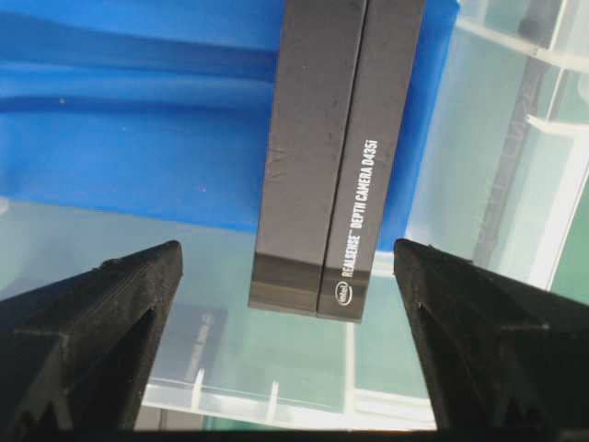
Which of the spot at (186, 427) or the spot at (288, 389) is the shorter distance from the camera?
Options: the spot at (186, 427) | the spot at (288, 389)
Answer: the spot at (288, 389)
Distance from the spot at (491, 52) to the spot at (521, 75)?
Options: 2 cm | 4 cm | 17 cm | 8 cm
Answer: 4 cm
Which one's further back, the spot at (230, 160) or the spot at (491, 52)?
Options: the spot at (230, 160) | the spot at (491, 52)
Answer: the spot at (230, 160)
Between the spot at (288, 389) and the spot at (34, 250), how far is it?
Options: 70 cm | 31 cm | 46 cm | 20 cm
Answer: 20 cm
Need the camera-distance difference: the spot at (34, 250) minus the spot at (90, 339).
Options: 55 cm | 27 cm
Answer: 27 cm
